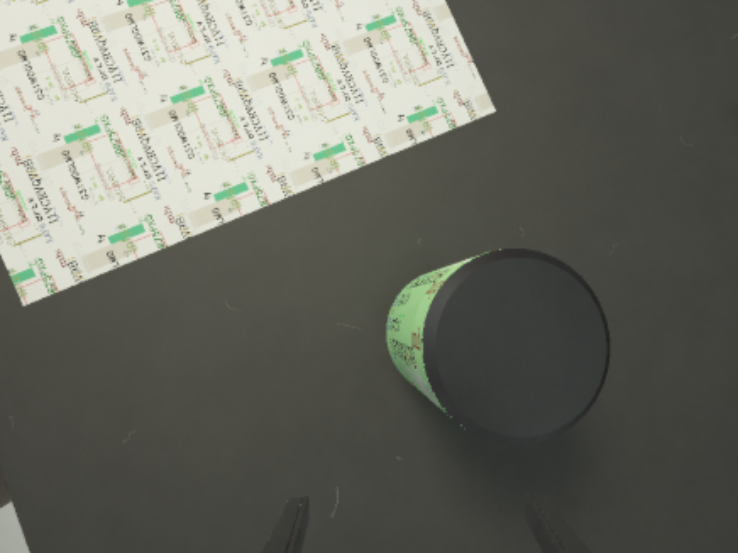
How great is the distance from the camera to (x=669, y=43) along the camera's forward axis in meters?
0.308

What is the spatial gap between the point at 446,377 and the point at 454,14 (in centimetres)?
24.1

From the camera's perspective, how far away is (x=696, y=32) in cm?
31.0

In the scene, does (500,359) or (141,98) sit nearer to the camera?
(500,359)

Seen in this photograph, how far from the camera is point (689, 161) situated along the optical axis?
0.303 m

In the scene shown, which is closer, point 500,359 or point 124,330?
point 500,359

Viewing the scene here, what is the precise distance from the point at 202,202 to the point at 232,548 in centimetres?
19.6

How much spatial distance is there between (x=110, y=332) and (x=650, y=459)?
331 millimetres

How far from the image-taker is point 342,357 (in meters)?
0.274

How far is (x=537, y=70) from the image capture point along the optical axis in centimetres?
29.8

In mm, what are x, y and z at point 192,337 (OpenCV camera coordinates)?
(-100, 35, 267)

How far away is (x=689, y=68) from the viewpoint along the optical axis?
12.13 inches

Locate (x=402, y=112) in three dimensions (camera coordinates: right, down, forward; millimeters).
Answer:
(20, -101, 287)

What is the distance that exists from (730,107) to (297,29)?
0.950 feet

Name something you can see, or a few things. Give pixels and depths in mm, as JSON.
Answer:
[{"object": "can", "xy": [503, 344], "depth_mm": 171}]

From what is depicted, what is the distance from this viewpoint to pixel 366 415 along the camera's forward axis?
0.895 ft

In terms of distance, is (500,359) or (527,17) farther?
(527,17)

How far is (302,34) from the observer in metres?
0.285
